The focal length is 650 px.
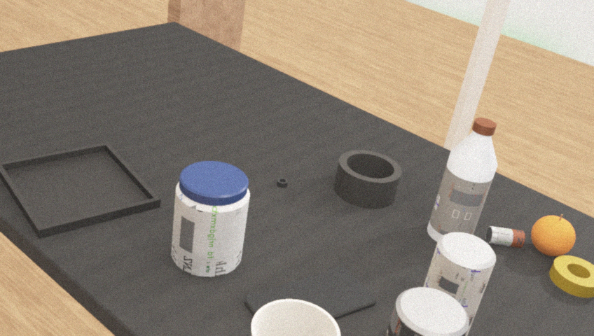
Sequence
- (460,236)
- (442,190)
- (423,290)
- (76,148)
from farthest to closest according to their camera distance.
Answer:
1. (76,148)
2. (442,190)
3. (460,236)
4. (423,290)

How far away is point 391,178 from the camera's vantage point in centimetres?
99.0

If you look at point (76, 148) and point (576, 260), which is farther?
point (76, 148)

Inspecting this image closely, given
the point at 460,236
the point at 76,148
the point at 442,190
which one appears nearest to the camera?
the point at 460,236

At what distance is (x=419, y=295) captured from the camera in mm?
660

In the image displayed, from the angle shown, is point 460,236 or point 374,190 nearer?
point 460,236

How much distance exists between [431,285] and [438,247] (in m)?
0.048

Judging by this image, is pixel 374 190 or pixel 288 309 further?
pixel 374 190

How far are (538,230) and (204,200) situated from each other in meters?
0.503

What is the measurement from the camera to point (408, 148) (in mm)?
1198

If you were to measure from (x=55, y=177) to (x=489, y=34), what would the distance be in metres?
2.240

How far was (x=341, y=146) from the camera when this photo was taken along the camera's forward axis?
116.2cm

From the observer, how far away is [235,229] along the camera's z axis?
775 millimetres

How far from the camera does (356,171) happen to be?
1062 mm

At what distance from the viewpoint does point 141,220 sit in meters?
0.882

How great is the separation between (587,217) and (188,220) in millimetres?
687

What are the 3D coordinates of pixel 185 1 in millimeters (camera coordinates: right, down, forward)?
(-390, -584, 2273)

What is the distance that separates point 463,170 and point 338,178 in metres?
0.206

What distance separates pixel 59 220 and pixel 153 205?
125mm

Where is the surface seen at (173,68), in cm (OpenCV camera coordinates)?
(-25.9, -20.7, 135.3)

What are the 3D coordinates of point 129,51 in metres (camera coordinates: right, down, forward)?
(-0.363, -0.252, 1.400)

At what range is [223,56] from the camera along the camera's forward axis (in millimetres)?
1459

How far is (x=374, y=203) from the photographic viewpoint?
99.2 cm
